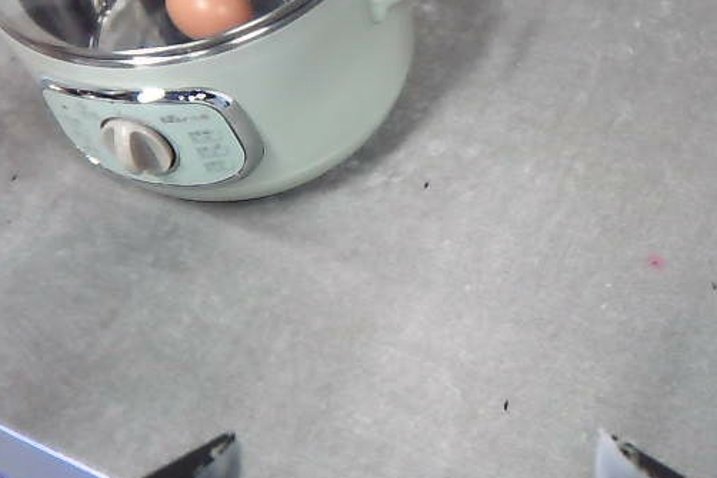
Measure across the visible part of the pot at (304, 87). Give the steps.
Real size ≈ 20.7 cm
Opposite edges: (43, 94), (399, 94)
Size in the image = 399 − 43 = 356 px
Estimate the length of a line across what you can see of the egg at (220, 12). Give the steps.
Real size ≈ 5.4 cm
Opposite edges: (167, 12), (252, 12)
Size in the image = 252 − 167 = 85 px
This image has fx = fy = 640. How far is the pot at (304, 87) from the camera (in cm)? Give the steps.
Distance from the camera = focal length × real size / size in the image = 640 × 20.7 / 356 = 37.2 cm
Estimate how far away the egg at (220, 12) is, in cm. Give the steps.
Distance from the camera = focal length × real size / size in the image = 640 × 5.4 / 85 = 40.7 cm
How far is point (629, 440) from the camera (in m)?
0.360
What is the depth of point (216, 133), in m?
0.353
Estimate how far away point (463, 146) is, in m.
0.451
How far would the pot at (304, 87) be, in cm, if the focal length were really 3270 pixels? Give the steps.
Distance from the camera = focal length × real size / size in the image = 3270 × 20.7 / 356 = 190.1 cm
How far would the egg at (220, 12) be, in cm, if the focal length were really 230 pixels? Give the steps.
Distance from the camera = focal length × real size / size in the image = 230 × 5.4 / 85 = 14.6 cm
